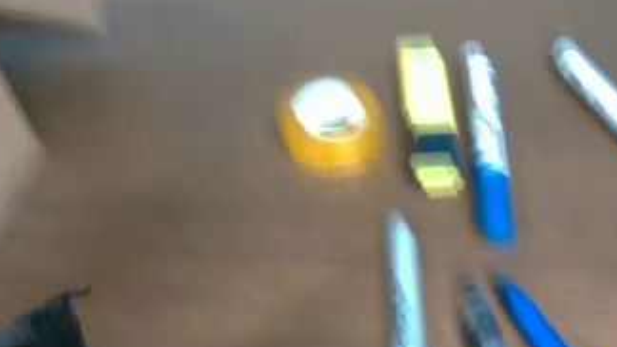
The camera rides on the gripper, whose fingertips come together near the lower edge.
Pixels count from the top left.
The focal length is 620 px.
Q1. The blue pen at [545, 344] is how far from the camera? Reply in plain English.
A1. The distance from the camera to the blue pen at [545, 344] is 9.7 in.

Q2. up or down, tool frame, gripper line to the blue pen at [545, 344], how far
Reply in plain English.
A2. The up/down offset of the blue pen at [545, 344] from the tool axis, in the tool frame, is 4.6 in down.

Q3. Straight-line distance, gripper fingertips to the yellow highlighter at [437, 164]? Reply in plain English.
A3. From the fingertips, the distance to the yellow highlighter at [437, 164] comes to 8.7 in.

Q4. Find the left/right offset of the blue pen at [545, 344] relative to the tips of the gripper. Reply in plain English.
A4. Taken left-right from the claw, the blue pen at [545, 344] is located 2.4 in to the right.

